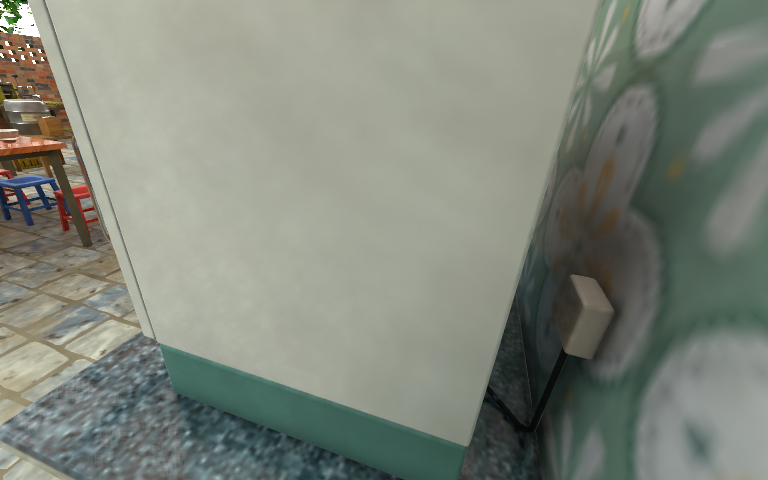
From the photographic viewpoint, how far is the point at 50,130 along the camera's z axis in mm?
3657

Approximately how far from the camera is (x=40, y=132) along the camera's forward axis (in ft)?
12.238

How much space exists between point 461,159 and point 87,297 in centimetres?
242.5

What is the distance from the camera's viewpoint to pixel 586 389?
303mm

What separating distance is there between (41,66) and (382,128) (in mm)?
8816

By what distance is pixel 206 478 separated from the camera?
0.335 meters

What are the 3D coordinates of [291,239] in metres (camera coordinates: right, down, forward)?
(-0.076, 0.000, 0.255)

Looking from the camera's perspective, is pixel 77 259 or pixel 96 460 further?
pixel 77 259

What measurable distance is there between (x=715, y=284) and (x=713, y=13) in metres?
0.200

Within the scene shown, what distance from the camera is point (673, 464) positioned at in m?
0.182

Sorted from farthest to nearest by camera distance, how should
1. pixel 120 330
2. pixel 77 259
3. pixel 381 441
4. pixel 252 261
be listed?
pixel 77 259
pixel 120 330
pixel 381 441
pixel 252 261

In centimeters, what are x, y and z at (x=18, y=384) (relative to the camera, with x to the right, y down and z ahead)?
(-151.1, 59.7, 128.0)

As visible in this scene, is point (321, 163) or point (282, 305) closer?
point (321, 163)

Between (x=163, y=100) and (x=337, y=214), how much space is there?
161 millimetres

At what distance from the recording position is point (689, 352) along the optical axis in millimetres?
186

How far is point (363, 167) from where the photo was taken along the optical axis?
0.212 m

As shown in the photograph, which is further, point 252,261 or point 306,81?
point 252,261

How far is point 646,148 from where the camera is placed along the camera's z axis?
0.278 metres

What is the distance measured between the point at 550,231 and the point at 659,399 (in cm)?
36.6

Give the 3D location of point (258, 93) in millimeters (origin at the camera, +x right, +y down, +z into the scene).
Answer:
(-86, -101, 213)

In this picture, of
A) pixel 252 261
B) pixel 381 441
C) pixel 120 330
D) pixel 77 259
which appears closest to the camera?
pixel 252 261

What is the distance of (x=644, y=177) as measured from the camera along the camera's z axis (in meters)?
0.272

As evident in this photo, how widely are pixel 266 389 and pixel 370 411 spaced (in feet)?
0.414
